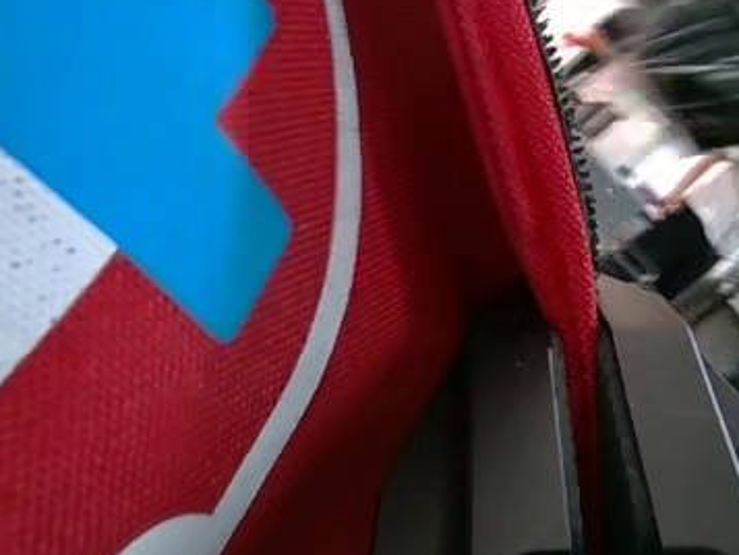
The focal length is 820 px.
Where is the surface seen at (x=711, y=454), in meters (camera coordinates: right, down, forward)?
(0.027, 0.014, 0.062)

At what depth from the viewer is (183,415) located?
7.4 centimetres

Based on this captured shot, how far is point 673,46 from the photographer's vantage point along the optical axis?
0.807 feet

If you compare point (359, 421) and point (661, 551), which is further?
point (359, 421)

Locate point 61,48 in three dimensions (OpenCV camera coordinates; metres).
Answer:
(-0.025, -0.019, 0.068)

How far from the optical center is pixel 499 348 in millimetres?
78

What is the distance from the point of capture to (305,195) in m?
0.08

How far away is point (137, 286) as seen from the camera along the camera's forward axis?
72 millimetres

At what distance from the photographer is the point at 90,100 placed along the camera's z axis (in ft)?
0.23

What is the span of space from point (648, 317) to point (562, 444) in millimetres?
18

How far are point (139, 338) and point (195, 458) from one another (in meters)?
0.01

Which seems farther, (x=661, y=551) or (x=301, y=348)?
(x=301, y=348)

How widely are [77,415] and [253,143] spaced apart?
1.11 inches

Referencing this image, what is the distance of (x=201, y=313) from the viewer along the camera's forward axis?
7.5 centimetres

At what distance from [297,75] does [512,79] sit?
0.071 feet

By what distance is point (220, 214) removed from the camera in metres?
0.08

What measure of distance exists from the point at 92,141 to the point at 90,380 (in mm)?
19

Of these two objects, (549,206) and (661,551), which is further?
(549,206)

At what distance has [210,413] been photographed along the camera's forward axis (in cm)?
7.6

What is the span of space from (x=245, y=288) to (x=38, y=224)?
1.9cm

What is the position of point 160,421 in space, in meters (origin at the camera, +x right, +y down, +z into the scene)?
(-0.017, 0.012, 0.073)
